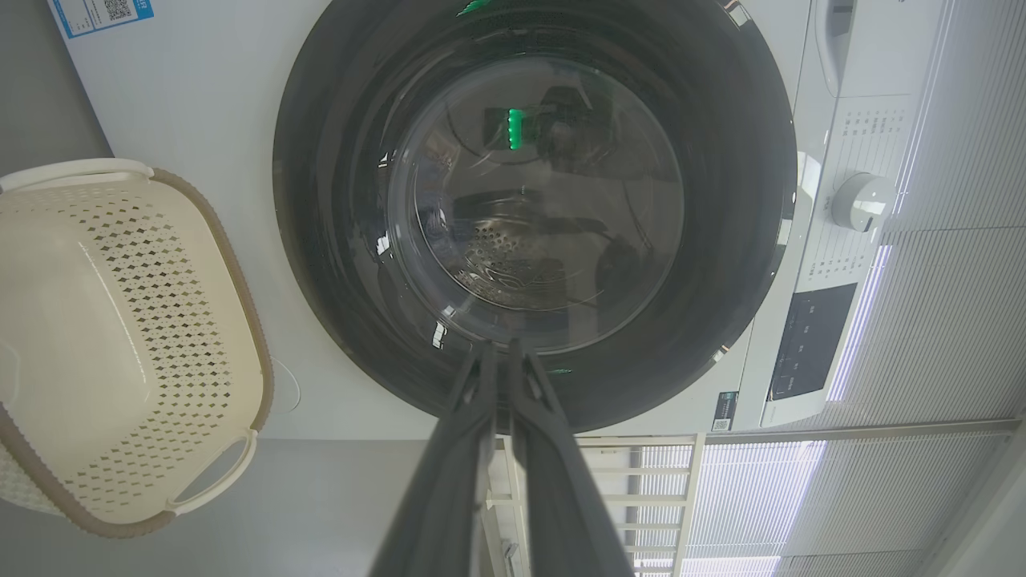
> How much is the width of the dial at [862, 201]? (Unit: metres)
I'd say 0.059 metres.
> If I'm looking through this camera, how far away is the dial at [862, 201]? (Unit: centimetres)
Around 40.1 centimetres.
